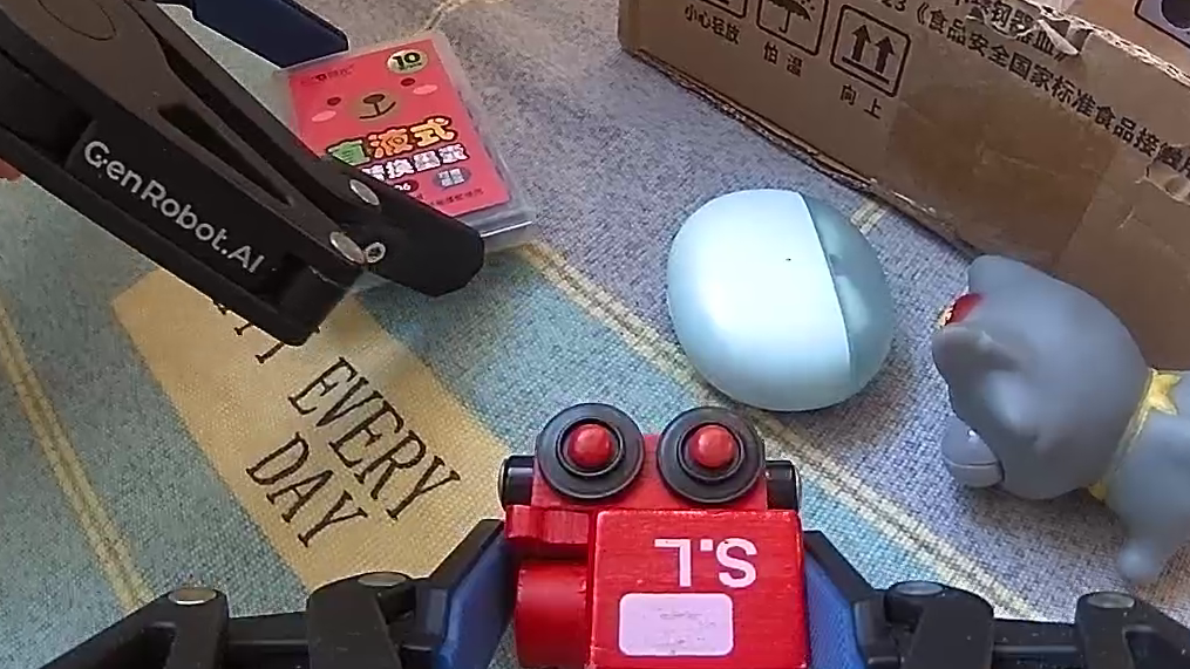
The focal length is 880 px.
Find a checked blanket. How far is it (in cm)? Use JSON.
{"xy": [97, 431], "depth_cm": 18.0}
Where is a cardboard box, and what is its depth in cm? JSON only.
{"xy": [1035, 115], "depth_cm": 18.7}
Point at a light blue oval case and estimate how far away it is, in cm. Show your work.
Location: (777, 302)
Endpoints: (667, 300), (892, 300)
Span in pixels = 892 - 667 = 225 px
Actual span: about 5.2 cm
Depth = focal length * actual span / span in pixels = 880 * 5.2 / 225 = 20.3 cm
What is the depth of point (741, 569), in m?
0.127
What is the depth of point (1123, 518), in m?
0.168
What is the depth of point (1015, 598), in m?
0.174
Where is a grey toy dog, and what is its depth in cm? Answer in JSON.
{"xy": [1082, 396], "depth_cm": 15.8}
